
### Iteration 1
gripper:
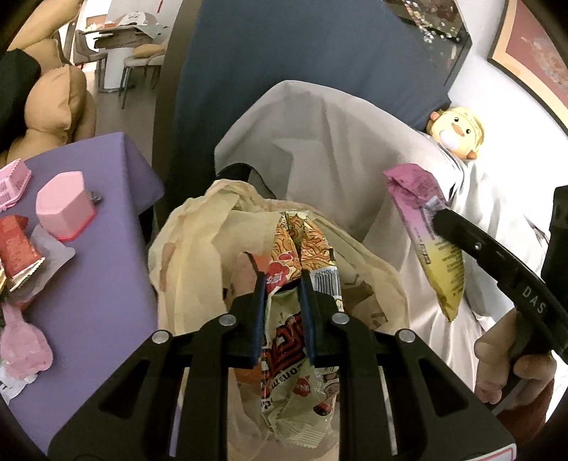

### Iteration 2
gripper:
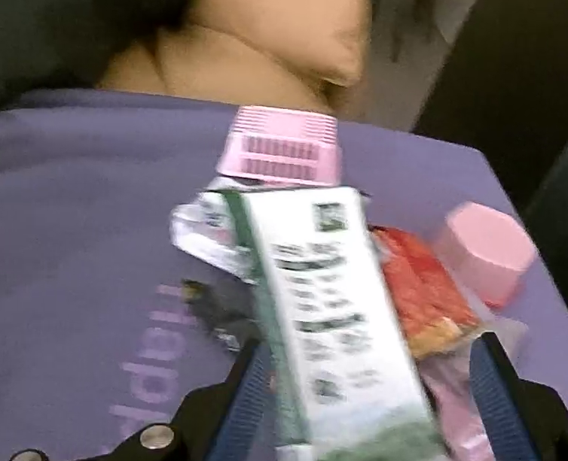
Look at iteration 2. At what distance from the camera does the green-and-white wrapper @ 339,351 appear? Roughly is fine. 181 mm
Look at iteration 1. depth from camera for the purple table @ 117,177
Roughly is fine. 190 mm
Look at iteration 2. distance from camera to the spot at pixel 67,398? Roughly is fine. 182 mm
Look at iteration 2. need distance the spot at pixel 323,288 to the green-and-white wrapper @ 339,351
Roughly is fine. 28 mm
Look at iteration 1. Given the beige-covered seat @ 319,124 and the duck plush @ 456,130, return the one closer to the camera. the beige-covered seat
